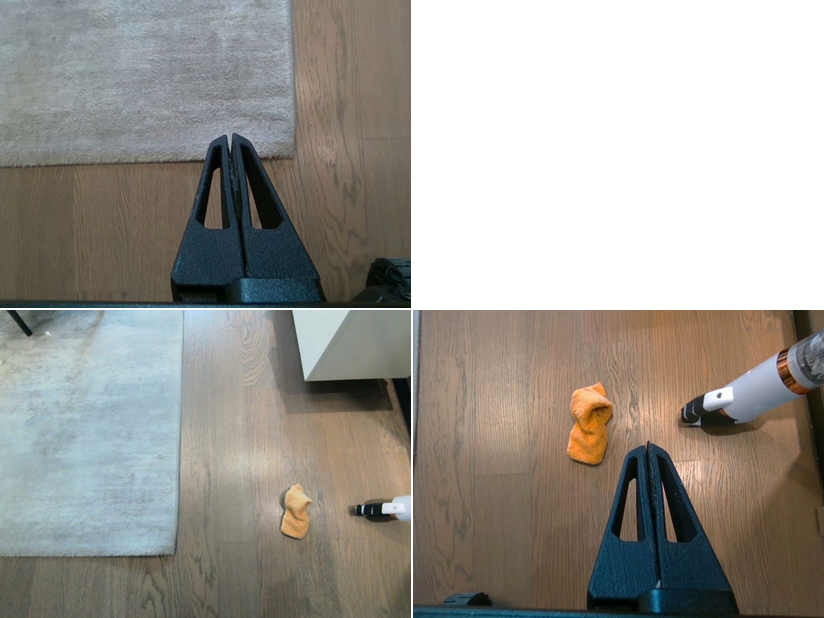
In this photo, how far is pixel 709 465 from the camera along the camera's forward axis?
60.0 centimetres

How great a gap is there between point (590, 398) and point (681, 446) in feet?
0.731

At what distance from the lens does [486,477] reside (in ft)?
2.030

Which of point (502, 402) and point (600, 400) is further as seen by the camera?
point (502, 402)

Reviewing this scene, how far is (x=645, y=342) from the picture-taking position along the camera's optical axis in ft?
2.131

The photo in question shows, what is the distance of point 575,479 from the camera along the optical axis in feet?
1.994

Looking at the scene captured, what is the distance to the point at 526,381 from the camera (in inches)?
25.44

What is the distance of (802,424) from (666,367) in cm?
33.6

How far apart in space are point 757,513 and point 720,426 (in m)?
0.207

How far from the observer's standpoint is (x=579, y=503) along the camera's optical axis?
0.600 m

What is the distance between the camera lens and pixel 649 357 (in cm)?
64.3

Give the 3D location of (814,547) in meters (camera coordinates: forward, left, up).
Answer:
(0.572, -0.420, -0.179)

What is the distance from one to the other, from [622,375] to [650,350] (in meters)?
0.092

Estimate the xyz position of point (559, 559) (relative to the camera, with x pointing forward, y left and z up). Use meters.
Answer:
(0.585, 0.128, -0.205)

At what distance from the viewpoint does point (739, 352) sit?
0.639 m

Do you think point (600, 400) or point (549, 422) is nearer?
point (600, 400)

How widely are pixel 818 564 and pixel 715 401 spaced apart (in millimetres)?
418

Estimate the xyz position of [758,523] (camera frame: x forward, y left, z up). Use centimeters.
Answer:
(58.2, -30.0, -12.8)

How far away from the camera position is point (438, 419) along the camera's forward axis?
2.110ft

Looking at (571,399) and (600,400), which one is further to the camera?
(571,399)

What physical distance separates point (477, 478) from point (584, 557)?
0.988 ft
